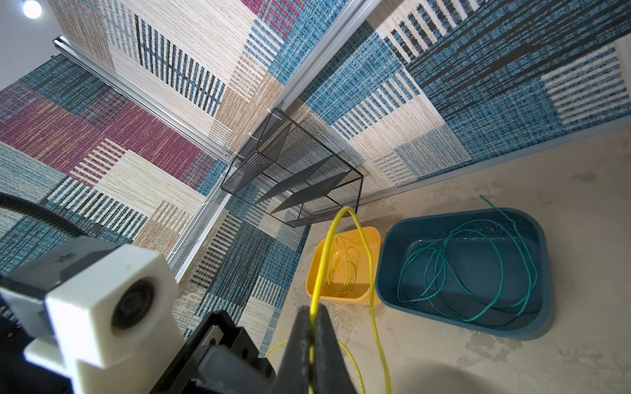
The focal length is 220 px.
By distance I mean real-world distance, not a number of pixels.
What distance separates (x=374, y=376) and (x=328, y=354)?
0.452 meters

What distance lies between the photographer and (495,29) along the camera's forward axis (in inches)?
12.68

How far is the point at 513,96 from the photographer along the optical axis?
377mm

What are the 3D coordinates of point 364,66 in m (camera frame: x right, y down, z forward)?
(0.100, -0.230, 0.426)

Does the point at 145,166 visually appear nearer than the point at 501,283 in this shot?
No

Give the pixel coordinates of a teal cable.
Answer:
[478,320]

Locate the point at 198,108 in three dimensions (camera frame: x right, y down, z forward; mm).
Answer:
(-349, -247, 679)

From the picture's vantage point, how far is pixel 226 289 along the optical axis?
2.480ft

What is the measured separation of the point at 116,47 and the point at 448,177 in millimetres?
900

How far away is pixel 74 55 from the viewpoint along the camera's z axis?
2.110ft

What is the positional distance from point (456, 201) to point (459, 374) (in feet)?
0.934

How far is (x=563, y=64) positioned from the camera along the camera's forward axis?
324 millimetres

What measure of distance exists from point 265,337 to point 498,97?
0.900 meters

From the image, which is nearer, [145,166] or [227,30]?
[227,30]

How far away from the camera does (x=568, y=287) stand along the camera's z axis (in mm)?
281

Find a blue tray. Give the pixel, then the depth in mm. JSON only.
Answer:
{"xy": [461, 215], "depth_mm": 370}

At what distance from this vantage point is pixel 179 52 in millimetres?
530

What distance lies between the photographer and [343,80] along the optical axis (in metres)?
0.462

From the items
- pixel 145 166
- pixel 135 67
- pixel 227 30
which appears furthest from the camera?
pixel 145 166
